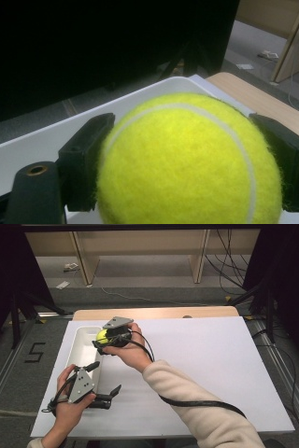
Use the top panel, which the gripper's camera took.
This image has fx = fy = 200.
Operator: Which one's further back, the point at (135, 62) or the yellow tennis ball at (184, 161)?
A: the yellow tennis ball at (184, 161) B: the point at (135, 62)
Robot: B: the point at (135, 62)
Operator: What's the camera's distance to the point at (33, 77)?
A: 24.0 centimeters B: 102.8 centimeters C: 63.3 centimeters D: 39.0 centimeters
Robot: B: 102.8 centimeters
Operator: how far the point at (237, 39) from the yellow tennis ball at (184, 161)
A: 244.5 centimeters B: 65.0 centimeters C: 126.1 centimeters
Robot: A: 244.5 centimeters
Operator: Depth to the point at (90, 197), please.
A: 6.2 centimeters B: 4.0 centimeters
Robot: A: 6.2 centimeters
